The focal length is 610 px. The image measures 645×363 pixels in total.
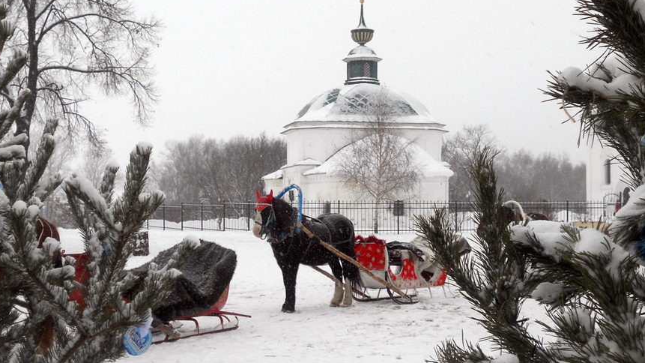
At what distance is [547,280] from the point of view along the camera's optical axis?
1662mm

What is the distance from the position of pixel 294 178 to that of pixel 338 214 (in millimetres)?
37646

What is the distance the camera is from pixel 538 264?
66.2 inches

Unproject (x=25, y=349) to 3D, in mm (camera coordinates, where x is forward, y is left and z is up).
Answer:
(2474, 1221, -691)

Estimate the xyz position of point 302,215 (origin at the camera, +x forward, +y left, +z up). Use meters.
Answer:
(9.52, 0.32, -0.53)

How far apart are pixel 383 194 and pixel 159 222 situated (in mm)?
13426

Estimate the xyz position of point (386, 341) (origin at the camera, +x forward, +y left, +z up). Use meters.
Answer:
(7.43, -0.78, -1.93)

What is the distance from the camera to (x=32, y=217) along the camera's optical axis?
7.48 ft

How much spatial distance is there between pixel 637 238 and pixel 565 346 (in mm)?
362

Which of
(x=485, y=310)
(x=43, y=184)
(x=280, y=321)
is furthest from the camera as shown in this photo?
(x=280, y=321)

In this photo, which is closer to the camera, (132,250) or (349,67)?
(132,250)

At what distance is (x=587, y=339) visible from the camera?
1.52 metres

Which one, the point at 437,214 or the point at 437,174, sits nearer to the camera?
the point at 437,214

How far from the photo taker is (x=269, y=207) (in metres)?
9.14

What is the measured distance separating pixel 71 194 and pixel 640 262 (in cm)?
187

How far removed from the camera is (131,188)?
2128mm

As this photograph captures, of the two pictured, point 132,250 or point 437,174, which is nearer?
point 132,250

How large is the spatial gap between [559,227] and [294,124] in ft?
156

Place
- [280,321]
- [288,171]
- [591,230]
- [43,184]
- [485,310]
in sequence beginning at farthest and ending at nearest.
1. [288,171]
2. [280,321]
3. [43,184]
4. [485,310]
5. [591,230]

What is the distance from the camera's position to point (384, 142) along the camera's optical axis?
38404 millimetres

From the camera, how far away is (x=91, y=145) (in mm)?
21382

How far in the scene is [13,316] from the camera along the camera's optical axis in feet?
8.55

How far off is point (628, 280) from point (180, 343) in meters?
6.70
